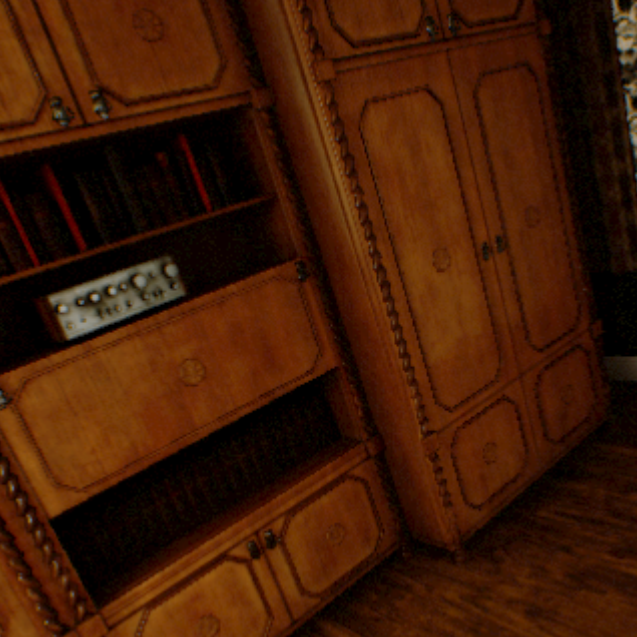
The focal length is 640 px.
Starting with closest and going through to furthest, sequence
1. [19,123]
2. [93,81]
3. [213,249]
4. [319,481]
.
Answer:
[19,123] → [93,81] → [319,481] → [213,249]

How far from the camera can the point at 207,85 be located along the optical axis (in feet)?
7.78

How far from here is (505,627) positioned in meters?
2.17

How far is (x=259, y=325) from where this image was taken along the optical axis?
8.02ft

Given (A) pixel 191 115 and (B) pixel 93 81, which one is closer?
(B) pixel 93 81

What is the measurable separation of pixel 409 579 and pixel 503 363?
106 centimetres

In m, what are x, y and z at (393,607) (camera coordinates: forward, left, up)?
(2.50, -0.32, -1.21)

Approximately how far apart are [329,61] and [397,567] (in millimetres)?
2054

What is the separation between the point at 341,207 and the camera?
7.93 feet

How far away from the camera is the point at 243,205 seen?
8.10 feet

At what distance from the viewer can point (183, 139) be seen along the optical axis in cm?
241

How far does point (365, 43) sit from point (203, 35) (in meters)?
0.55

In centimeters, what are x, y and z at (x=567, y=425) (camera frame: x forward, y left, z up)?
(314, -128, -56)

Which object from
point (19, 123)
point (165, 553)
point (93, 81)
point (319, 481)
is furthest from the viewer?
point (319, 481)

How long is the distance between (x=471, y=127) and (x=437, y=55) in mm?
305

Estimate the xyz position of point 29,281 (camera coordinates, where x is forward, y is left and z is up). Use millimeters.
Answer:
(2345, 982, 106)

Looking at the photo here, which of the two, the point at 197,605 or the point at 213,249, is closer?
the point at 197,605

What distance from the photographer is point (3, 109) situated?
201cm

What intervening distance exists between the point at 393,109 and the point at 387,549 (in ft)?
6.01

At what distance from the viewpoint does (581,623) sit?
2.07 metres

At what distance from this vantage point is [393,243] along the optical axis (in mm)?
2470

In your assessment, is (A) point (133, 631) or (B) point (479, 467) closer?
(A) point (133, 631)

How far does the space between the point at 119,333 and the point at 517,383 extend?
69.4 inches
